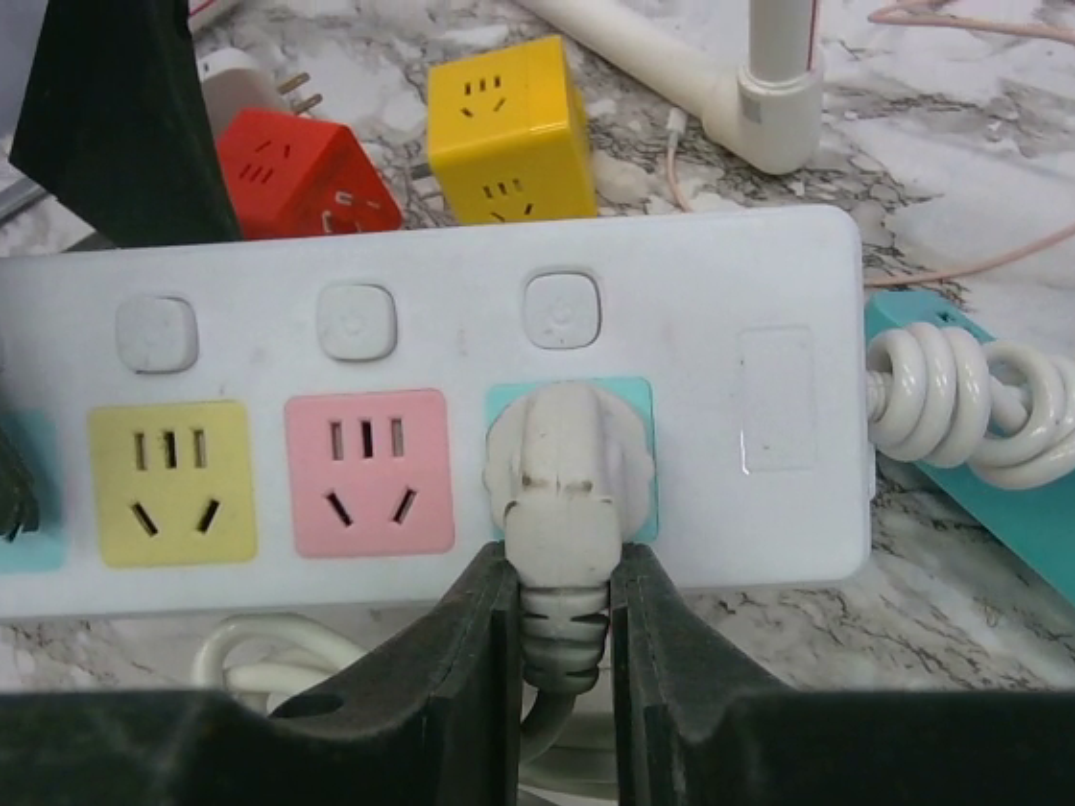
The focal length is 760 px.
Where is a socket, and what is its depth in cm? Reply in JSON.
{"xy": [171, 461], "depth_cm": 15.3}
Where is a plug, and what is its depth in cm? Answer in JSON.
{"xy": [569, 461], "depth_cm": 12.5}
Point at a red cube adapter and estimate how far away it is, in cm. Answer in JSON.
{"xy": [300, 173], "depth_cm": 30.6}
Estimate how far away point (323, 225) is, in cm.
32.3
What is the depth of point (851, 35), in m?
0.360
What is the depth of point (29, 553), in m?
0.155
